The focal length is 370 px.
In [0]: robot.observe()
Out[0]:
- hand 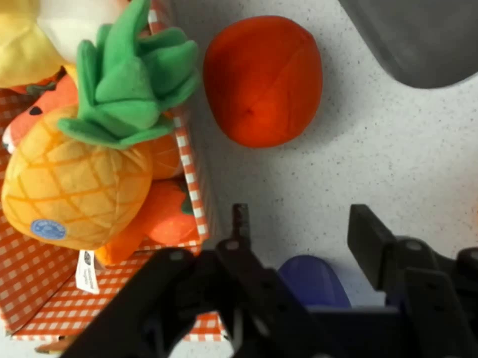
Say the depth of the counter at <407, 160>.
about 10.7 inches
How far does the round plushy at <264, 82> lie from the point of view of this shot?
about 7.8 inches
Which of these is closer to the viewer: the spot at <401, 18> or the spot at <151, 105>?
the spot at <151, 105>
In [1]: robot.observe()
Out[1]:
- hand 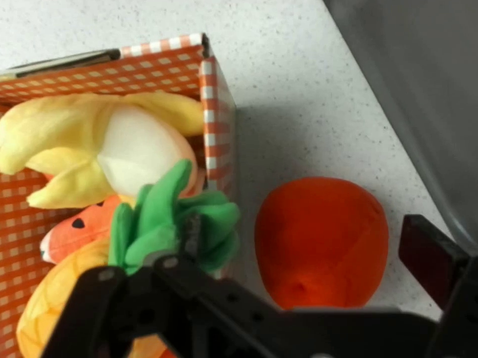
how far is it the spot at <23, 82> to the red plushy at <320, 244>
about 7.2 inches
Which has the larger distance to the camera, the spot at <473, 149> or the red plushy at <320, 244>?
the spot at <473, 149>
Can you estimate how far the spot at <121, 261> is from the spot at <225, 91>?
about 4.3 inches
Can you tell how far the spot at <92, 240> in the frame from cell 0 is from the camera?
about 8.7 inches
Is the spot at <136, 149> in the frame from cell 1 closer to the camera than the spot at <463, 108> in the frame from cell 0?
yes
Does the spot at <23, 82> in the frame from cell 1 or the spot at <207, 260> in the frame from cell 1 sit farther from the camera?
the spot at <23, 82> in the frame from cell 1
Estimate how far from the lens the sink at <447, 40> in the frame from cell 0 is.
about 9.6 inches
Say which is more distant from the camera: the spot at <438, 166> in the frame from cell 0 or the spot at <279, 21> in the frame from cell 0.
the spot at <438, 166> in the frame from cell 0
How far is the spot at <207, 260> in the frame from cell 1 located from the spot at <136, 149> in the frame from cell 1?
about 2.9 inches
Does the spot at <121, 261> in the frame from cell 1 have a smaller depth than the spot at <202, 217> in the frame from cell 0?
yes
